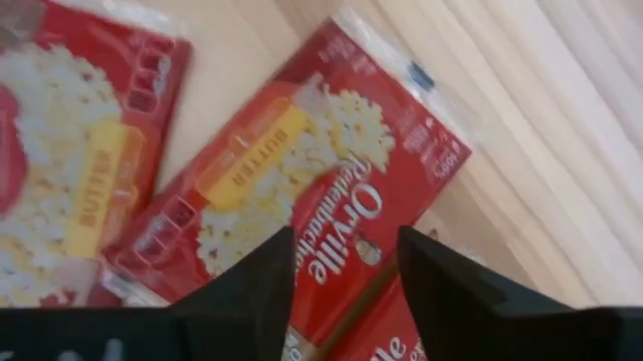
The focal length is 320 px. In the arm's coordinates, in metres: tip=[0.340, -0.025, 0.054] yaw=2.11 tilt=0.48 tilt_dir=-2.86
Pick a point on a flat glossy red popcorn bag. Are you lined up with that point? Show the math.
Flat glossy red popcorn bag: pixel (300, 181)
Where the gripper would land: (327, 230)
Gap right in the image ≈ -0.013 m
Gap up in the image ≈ 0.024 m
Image right, in the arm's axes = (cos(yaw), sin(yaw)) = (cos(2.11), sin(2.11)) = (-0.513, 0.858)
Image up, in the arm's axes = (-sin(yaw), cos(yaw)) = (-0.858, -0.513)
Move = gap right × image right + gap up × image up = -0.013 × (-0.513, 0.858) + 0.024 × (-0.858, -0.513) = (-0.014, -0.023) m
Target = tip + move = (0.340, -0.025) + (-0.014, -0.023) = (0.326, -0.048) m
Distance to move = √((-0.014)² + (-0.023)²) = 0.027 m
Lined up (within 0.02 m)? 0.027 ≥ 0.02, so no
